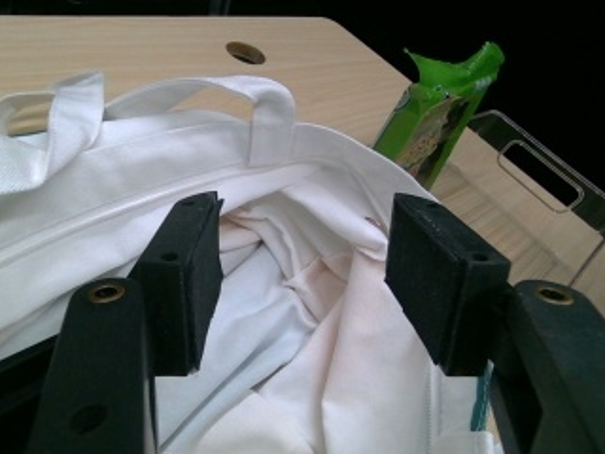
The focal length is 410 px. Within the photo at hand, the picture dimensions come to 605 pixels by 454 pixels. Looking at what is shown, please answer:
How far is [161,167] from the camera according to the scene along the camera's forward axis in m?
0.204

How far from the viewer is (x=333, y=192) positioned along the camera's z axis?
26.0cm

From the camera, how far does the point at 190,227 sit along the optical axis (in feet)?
0.296

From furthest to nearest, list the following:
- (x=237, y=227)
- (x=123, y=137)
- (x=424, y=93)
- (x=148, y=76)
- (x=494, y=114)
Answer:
(x=494, y=114)
(x=148, y=76)
(x=237, y=227)
(x=424, y=93)
(x=123, y=137)

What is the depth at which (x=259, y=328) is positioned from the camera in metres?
0.234

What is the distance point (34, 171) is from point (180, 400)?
0.384 feet

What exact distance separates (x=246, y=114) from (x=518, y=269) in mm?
305

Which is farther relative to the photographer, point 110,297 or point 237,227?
point 237,227

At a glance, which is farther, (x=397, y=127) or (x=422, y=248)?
(x=397, y=127)

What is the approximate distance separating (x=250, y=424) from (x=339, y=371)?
55 mm

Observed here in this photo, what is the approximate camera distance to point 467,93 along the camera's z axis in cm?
27.4

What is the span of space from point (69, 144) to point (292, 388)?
0.165 metres

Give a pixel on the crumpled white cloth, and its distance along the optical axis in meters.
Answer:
(19, 218), 0.157 meters

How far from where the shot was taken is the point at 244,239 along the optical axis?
0.880 ft

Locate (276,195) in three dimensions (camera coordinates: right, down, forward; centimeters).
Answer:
(-1.6, -2.0, 25.8)

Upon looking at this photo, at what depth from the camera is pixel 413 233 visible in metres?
0.098

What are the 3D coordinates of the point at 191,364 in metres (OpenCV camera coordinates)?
(-0.023, 0.028, 0.084)

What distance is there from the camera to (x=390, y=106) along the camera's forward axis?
0.541 meters
